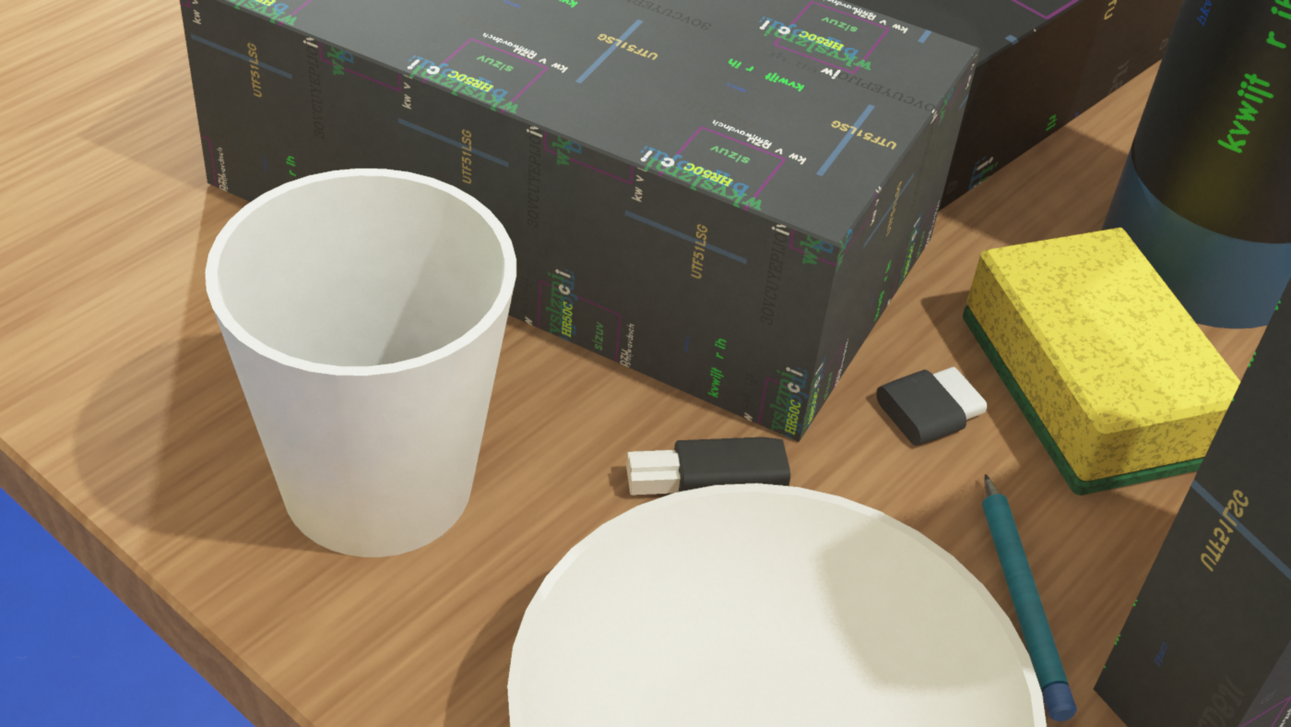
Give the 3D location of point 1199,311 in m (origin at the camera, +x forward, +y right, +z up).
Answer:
(0.570, 0.194, 0.018)

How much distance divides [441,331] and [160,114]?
196 mm

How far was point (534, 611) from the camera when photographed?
1.403 ft

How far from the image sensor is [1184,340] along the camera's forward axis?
1.705ft

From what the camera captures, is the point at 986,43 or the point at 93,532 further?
the point at 986,43

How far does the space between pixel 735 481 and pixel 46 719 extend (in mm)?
1113

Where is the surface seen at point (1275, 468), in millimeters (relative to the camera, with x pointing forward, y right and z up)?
(371, 144, -24)

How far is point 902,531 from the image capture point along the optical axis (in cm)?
45.5

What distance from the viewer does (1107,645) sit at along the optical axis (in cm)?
47.3

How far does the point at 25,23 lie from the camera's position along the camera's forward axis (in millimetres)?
648

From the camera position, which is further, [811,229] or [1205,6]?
[1205,6]

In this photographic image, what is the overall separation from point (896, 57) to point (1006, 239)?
103 mm

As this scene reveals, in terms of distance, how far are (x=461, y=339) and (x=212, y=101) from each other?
192 mm

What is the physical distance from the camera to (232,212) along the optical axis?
1.897ft

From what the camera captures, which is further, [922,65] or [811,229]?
[922,65]

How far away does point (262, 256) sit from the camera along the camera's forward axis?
1.490 ft

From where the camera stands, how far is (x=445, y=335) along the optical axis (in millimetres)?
485

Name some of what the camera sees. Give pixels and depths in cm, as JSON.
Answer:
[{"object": "plug", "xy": [708, 465], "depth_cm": 49.5}, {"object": "cup", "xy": [366, 306], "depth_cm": 48.6}]
